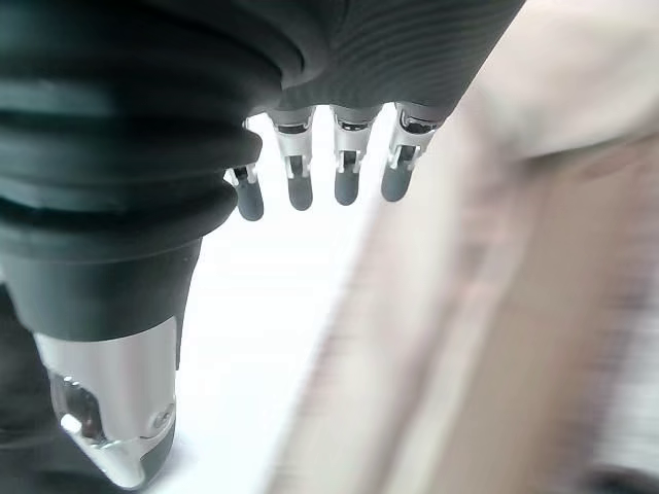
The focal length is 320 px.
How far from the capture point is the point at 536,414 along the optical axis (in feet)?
0.99

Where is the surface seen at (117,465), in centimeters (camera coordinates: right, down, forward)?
(-4.8, 5.0, 8.0)

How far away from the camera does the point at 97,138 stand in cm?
4.7

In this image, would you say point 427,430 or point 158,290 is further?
point 427,430

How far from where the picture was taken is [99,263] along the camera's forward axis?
59 mm

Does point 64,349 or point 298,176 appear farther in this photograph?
point 298,176

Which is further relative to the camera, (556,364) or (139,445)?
(556,364)

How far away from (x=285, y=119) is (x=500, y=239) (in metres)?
0.31

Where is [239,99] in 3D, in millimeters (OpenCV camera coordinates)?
(-14, -31, 61)

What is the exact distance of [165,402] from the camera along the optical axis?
82 mm

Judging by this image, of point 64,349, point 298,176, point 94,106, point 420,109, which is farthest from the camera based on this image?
point 298,176

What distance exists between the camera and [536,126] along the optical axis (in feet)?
1.08

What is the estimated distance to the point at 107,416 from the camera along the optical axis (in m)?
0.07

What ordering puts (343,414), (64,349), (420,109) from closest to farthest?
(64,349) < (420,109) < (343,414)

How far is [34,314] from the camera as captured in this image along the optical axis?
6.4cm

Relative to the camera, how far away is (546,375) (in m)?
0.31

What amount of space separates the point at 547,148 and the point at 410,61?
364mm

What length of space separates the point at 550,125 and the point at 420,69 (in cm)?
34.1

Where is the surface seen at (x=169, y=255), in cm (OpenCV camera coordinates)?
(-3.0, -0.2, 6.8)

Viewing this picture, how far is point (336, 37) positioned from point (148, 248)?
5.9 cm

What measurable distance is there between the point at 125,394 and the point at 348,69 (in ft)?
0.31

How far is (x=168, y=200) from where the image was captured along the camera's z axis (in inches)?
2.37

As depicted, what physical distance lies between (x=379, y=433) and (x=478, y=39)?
320 mm
